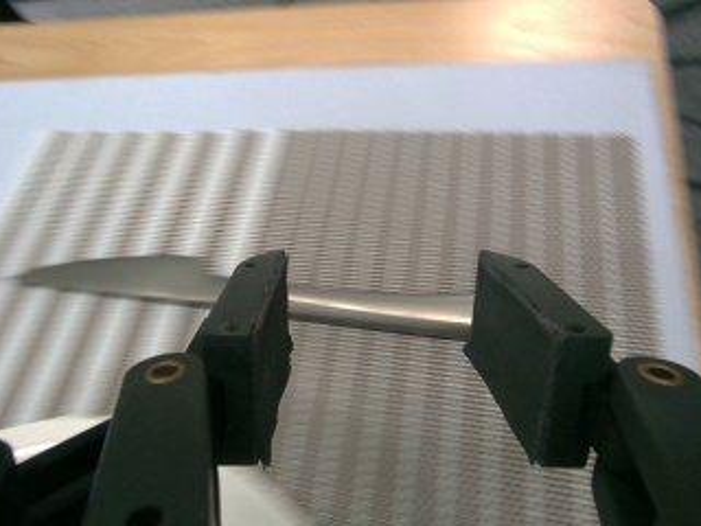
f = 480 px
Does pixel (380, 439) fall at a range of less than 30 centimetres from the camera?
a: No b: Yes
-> b
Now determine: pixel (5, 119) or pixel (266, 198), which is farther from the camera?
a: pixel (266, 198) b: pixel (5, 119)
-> b
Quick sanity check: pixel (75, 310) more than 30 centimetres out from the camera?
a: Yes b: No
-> b
